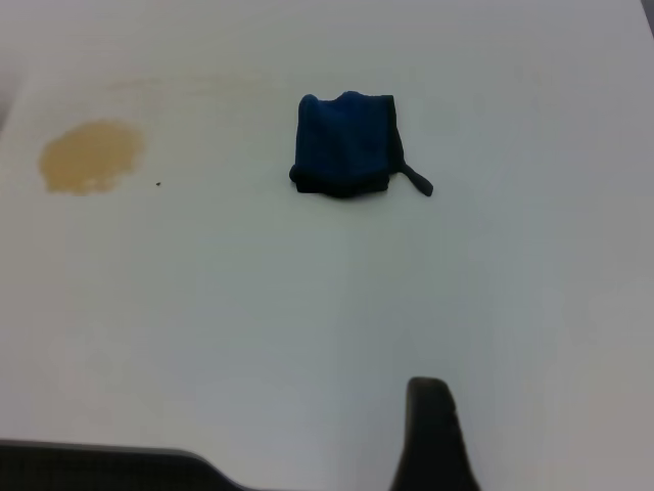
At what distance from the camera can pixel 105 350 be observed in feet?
1.655

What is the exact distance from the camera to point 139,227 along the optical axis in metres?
0.569

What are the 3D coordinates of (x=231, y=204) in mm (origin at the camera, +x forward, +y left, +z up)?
(583, 84, 44)

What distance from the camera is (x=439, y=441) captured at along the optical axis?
0.100 meters

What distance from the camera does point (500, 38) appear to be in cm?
70.7

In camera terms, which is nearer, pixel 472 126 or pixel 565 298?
pixel 565 298

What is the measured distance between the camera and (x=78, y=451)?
18.17 inches

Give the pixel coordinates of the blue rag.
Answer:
(344, 143)

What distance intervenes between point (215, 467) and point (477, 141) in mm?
392

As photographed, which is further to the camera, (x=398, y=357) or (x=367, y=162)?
(x=367, y=162)

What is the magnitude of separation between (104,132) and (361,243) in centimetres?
28.9

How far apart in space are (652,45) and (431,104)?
0.886 ft

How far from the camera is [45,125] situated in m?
0.637

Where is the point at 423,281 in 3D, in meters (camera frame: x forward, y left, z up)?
(0.536, -0.088, -0.027)

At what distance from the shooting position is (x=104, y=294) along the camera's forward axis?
20.95 inches

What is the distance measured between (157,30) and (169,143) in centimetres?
17.7

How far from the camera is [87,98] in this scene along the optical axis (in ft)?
2.159

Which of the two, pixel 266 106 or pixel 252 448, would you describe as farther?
pixel 266 106
